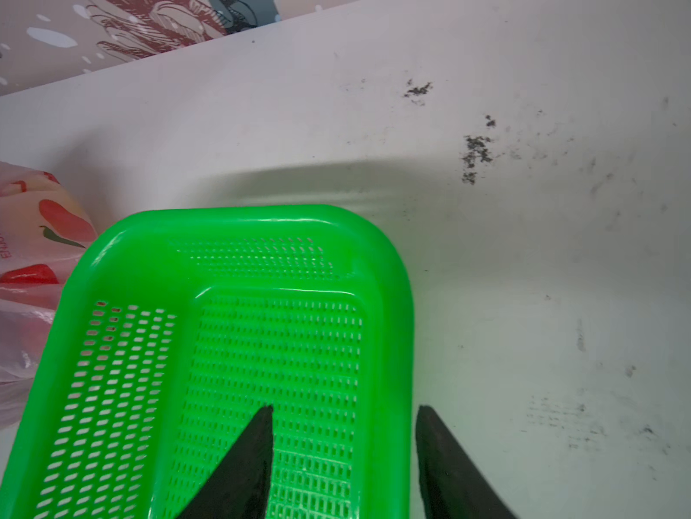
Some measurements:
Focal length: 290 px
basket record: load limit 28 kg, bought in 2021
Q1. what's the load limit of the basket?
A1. 28 kg

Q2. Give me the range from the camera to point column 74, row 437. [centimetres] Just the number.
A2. 22.0

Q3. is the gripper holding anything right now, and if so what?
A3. nothing, it's empty

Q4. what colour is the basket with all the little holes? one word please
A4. green

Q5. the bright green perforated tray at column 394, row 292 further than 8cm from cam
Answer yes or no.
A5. yes

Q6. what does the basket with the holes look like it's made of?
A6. shiny plastic

